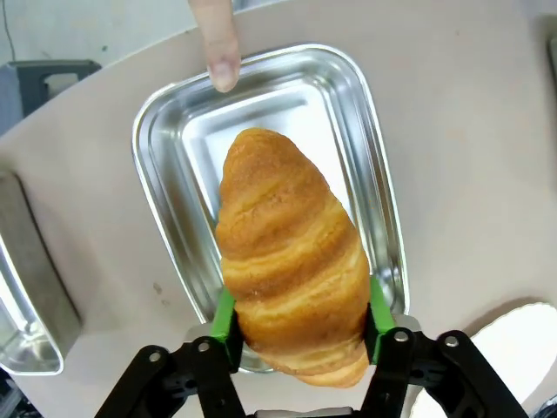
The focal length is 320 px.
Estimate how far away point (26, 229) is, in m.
0.20
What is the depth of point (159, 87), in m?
0.19
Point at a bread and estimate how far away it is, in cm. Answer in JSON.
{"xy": [294, 261], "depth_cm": 10.9}
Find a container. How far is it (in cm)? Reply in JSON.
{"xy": [305, 91], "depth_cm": 19.4}
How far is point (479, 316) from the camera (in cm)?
25.3
